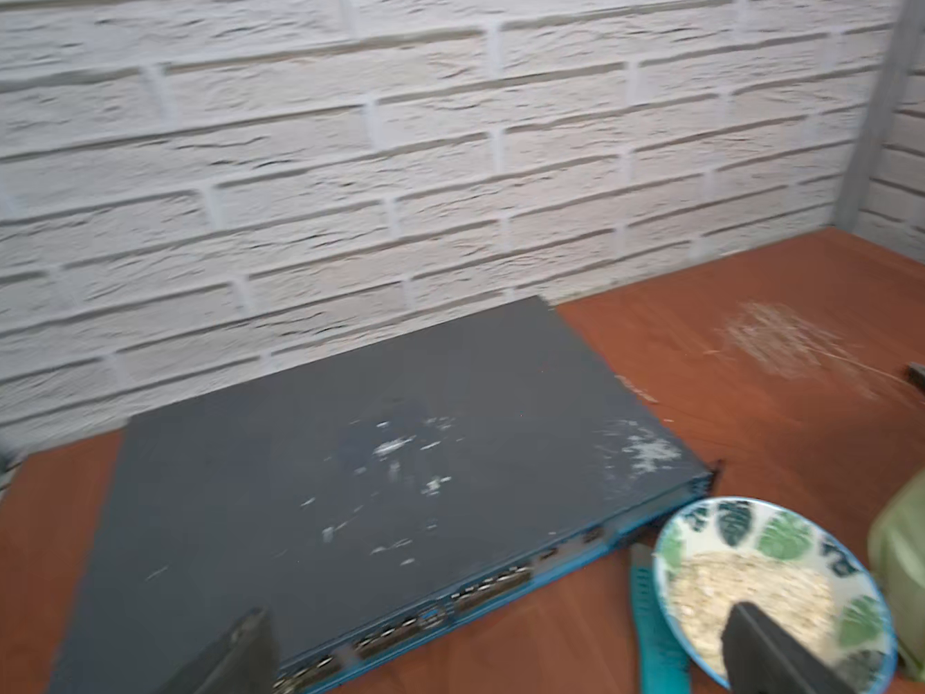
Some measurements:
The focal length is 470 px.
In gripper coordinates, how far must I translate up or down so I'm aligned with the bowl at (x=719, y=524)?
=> Down: 6 in.
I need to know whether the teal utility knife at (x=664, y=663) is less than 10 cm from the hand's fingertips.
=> No.
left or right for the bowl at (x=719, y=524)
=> Right.
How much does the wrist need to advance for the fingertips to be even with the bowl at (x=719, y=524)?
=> 7 in.
